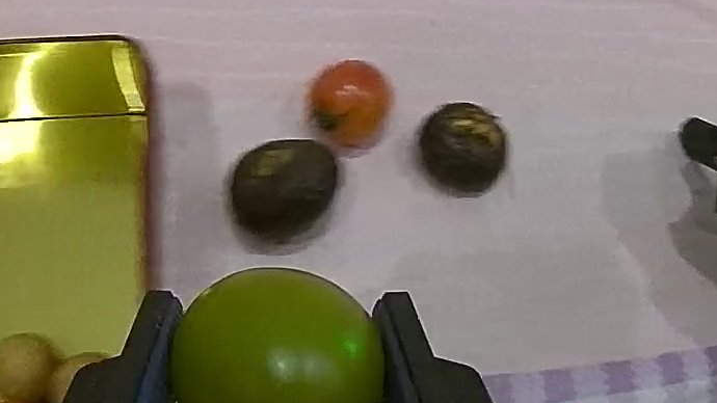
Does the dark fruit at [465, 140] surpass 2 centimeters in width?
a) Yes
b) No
a)
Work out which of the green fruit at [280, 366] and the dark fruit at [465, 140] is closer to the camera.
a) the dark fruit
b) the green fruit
b)
